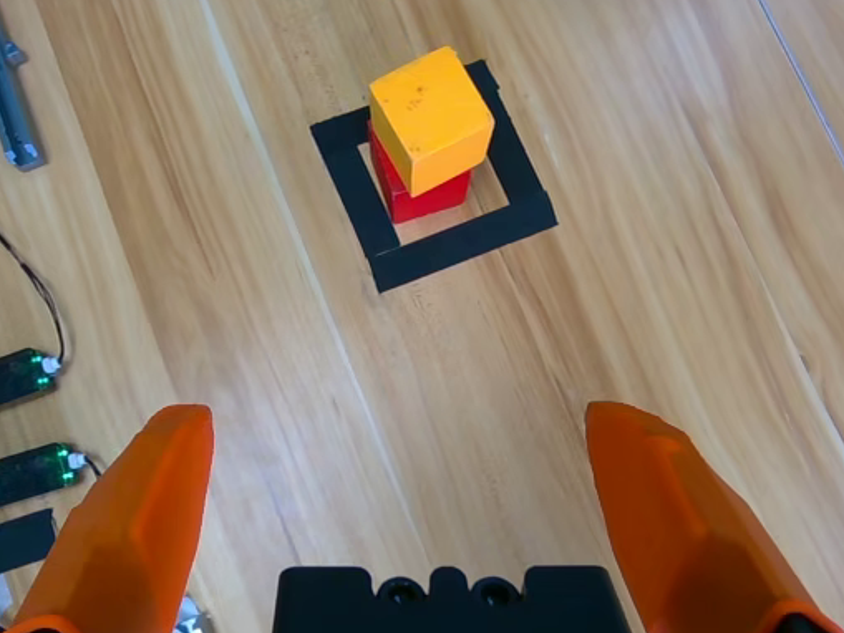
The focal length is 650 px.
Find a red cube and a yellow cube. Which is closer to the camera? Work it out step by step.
Red cube: pixel (450, 194), depth ≈ 32.9 cm
Yellow cube: pixel (431, 120), depth ≈ 27.0 cm
Comparison: 27.0 < 32.9
Answer: yellow cube
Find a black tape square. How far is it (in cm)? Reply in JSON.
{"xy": [528, 214], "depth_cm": 34.6}
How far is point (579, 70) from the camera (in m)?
0.353
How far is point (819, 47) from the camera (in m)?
0.350
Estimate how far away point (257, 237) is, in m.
0.349
